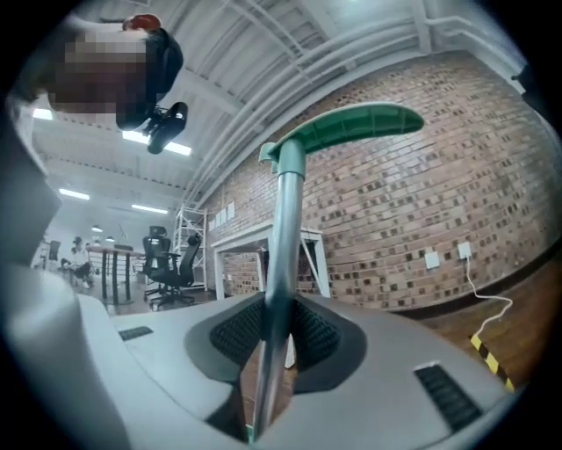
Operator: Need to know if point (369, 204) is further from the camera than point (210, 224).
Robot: No.
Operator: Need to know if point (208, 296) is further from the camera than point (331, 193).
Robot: Yes.
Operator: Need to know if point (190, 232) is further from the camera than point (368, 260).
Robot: Yes.
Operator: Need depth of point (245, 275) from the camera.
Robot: Approx. 1.63 meters.
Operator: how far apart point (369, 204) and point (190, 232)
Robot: Approx. 3.46 meters.
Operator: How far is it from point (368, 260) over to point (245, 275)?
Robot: Approx. 1.41 meters.
